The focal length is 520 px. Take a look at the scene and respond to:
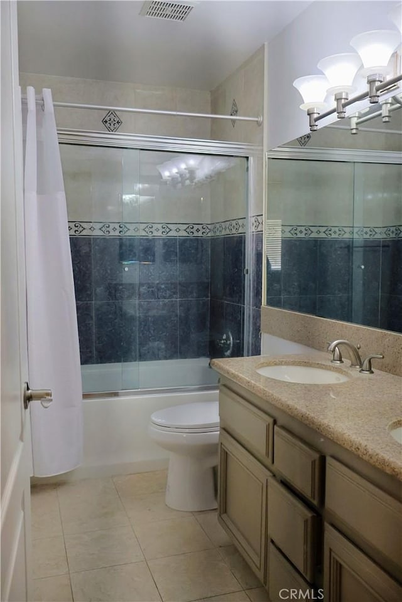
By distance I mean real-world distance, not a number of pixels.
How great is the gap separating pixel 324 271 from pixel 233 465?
990 millimetres

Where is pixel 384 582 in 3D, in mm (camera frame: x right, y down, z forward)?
(404, 621, 1139)

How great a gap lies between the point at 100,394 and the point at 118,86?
7.19ft

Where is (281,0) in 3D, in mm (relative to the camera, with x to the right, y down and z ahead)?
(388, -1460, 2502)

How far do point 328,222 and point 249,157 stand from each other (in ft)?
3.49

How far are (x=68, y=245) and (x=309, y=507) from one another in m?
1.70

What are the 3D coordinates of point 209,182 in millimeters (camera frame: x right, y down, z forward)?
(57, -794, 3443)

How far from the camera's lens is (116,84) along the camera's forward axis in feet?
12.1

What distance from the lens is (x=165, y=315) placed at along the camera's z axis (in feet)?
11.4

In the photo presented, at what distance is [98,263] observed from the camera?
10.9 ft

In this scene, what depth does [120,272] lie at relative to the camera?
3316 millimetres

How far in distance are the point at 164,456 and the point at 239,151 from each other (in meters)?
1.94

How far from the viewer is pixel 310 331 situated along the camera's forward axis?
8.29 feet

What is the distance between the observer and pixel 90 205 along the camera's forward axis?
331 centimetres

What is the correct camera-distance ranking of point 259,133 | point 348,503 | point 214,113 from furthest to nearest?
point 214,113 → point 259,133 → point 348,503

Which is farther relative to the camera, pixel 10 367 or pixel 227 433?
pixel 227 433

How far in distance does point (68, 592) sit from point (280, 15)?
281 centimetres

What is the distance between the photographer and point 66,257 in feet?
8.41

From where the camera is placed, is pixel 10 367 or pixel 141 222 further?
pixel 141 222

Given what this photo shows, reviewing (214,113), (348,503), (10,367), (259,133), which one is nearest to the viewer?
(10,367)

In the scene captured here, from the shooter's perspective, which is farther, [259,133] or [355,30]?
[259,133]

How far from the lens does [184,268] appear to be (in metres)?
3.49

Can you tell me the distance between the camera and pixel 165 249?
3.45 metres
